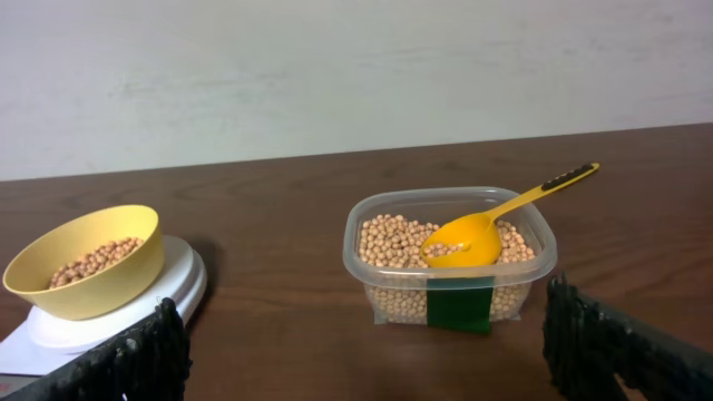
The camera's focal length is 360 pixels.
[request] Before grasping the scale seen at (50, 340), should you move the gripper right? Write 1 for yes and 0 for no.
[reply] 0
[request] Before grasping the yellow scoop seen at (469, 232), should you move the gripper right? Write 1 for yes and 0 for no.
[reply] 1
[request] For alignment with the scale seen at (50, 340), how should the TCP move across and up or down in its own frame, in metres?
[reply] left: 0.25 metres / down: 0.15 metres
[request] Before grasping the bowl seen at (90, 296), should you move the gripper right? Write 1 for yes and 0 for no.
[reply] 0
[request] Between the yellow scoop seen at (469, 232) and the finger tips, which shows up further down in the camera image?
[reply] the finger tips
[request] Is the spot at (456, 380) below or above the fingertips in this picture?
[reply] below
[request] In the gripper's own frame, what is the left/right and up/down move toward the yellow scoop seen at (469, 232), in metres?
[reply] right: 0.10 metres / down: 0.08 metres
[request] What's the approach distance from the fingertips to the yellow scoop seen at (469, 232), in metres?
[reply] ~0.19 metres
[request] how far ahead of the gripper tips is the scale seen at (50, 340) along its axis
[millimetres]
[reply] ~142 millimetres
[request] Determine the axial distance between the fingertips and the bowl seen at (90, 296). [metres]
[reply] ~0.15 metres
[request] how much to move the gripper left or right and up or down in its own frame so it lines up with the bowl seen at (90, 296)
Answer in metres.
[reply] left: 0.20 metres / down: 0.11 metres
